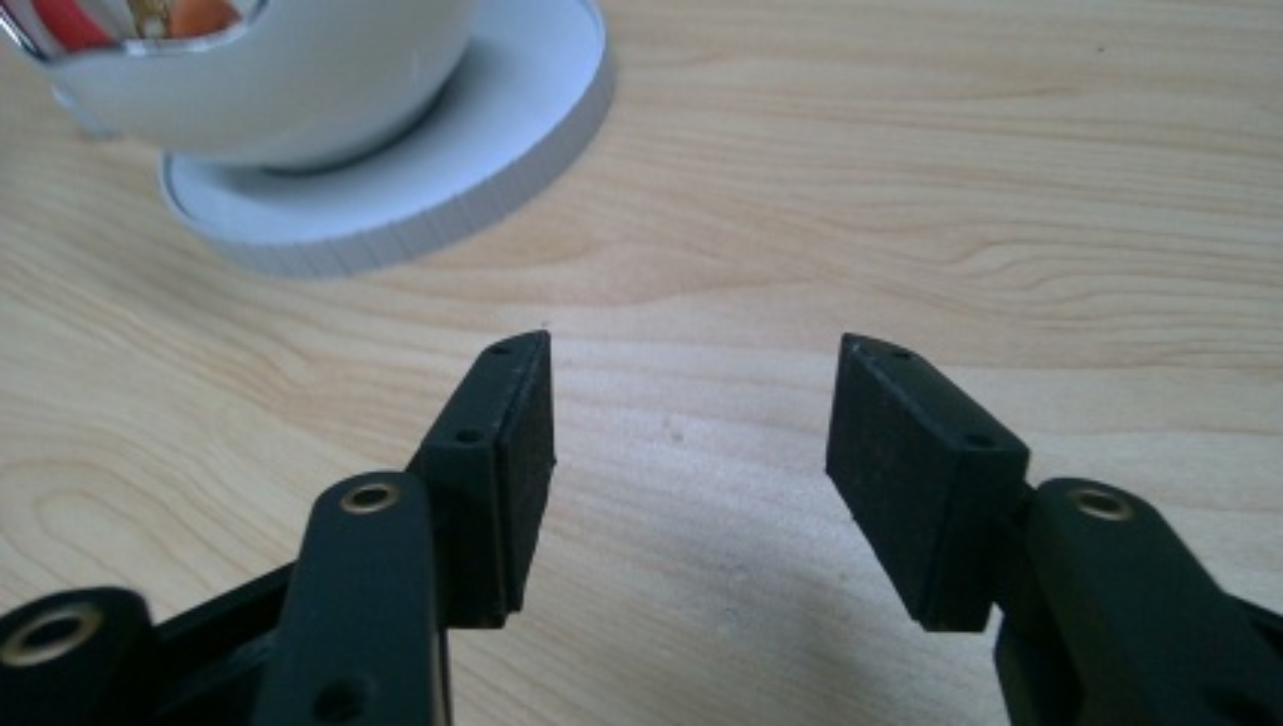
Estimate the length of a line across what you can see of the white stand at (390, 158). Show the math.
Real size ≈ 14.3 cm
Edge pixels: (213, 246), (607, 53)
Size in pixels = sqrt((607 - 213)^2 + (246 - 53)^2) = 439 px
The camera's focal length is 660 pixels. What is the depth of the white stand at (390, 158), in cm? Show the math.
Distance from the camera = focal length * real size / size in pixels = 660 * 14.3 / 439 = 21.5 cm
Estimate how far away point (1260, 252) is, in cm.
15.4
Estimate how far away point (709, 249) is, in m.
0.18
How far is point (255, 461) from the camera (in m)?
0.17
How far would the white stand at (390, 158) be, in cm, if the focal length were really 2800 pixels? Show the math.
Distance from the camera = focal length * real size / size in pixels = 2800 * 14.3 / 439 = 91.2 cm
